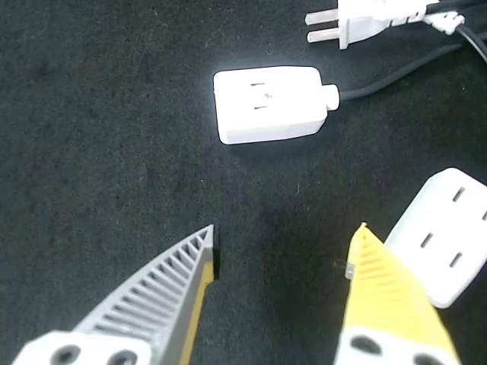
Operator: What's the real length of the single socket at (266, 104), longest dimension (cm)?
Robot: Roughly 5.6cm.
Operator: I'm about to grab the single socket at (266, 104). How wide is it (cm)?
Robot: Probably around 3.3cm.
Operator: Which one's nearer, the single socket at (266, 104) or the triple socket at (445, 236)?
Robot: The triple socket.
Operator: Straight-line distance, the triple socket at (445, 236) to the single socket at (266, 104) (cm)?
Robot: Roughly 8.8cm in a straight line.
